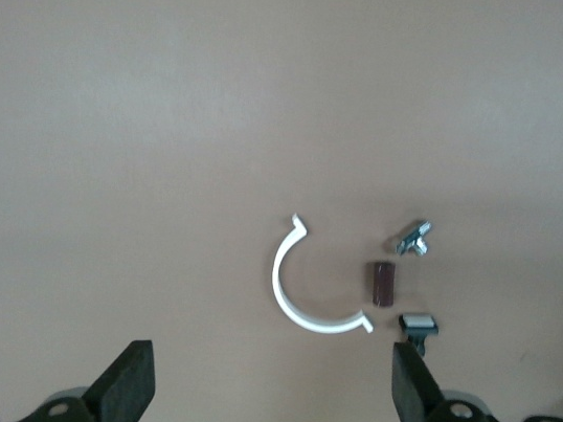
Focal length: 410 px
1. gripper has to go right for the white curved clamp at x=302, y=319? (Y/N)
Y
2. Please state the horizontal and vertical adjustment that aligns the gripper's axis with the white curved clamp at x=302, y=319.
right: 16 mm, down: 130 mm
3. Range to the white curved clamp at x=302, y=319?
~586 mm
